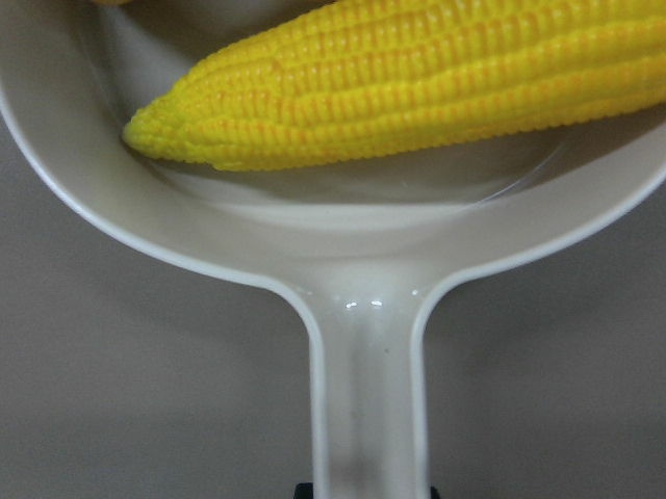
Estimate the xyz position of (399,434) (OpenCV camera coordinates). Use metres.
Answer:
(0.020, 0.055, 0.146)

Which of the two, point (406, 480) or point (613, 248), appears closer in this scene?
point (406, 480)

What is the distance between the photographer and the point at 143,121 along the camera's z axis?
167mm

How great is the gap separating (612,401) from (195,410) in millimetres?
163

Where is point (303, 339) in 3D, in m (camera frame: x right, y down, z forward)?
(-0.012, 0.034, 0.190)

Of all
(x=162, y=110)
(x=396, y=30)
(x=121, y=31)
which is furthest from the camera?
(x=121, y=31)

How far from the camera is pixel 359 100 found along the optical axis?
0.458ft

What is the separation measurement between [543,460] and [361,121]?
5.85 inches

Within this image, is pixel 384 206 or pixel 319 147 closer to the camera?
pixel 319 147

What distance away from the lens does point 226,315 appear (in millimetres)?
190

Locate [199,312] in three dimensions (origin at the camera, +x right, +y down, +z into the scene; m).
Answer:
(-0.053, 0.024, 0.190)

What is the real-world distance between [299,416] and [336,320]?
0.060 metres

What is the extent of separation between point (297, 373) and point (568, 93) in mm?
134

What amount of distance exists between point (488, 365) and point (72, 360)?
0.541 feet

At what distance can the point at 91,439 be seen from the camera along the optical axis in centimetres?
19.5

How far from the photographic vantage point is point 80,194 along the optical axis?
0.452 feet

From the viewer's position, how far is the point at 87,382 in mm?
193

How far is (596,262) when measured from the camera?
0.185m

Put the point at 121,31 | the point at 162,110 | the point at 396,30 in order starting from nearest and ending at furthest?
the point at 396,30
the point at 162,110
the point at 121,31

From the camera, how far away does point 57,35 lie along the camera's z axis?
0.545 feet

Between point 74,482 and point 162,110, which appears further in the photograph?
point 74,482

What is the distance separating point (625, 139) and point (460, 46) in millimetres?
65

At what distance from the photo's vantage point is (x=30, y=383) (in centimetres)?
19.5
